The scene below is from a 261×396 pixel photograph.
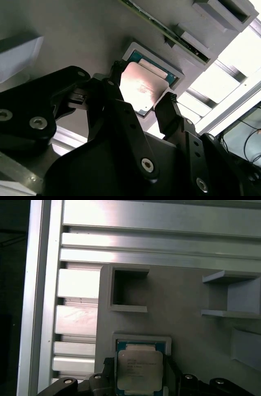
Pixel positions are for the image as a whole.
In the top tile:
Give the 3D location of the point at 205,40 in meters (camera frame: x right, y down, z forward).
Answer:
(0.066, -0.049, 0.140)

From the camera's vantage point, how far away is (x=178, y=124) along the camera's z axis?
11.8cm

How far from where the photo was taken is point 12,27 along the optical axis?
13.7cm

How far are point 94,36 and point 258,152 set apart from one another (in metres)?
1.61

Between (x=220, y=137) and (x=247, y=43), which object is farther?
(x=220, y=137)

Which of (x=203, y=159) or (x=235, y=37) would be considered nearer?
(x=203, y=159)

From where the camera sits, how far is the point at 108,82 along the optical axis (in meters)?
0.11

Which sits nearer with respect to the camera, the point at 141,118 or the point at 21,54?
the point at 21,54

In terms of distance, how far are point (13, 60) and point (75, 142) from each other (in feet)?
0.45

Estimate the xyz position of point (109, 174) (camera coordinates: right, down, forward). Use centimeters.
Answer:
(-0.8, 3.0, 6.1)

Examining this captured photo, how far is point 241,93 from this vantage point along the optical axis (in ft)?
0.58

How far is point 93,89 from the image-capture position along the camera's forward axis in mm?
106

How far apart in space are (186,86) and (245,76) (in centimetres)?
6.4

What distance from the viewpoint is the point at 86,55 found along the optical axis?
0.15 metres

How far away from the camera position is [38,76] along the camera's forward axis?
6.36 inches

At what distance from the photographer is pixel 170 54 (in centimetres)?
14.7

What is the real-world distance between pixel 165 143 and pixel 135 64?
72mm
